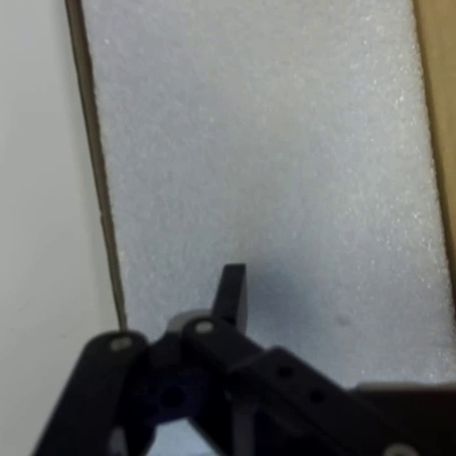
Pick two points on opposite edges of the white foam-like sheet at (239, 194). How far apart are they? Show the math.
Physical size ~ 11.9 cm
Edges: (112, 212), (433, 168)
Size in pixels = sqrt((433 - 112)**2 + (212 - 168)**2) = 324 px
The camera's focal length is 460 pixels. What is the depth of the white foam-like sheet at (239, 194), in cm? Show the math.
Depth = focal length * physical size / size in pixels = 460 * 11.9 / 324 = 16.9 cm
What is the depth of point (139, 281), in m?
0.176
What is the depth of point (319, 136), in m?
0.167
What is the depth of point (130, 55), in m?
0.170
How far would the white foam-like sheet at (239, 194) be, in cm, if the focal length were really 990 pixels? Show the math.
Depth = focal length * physical size / size in pixels = 990 * 11.9 / 324 = 36.4 cm
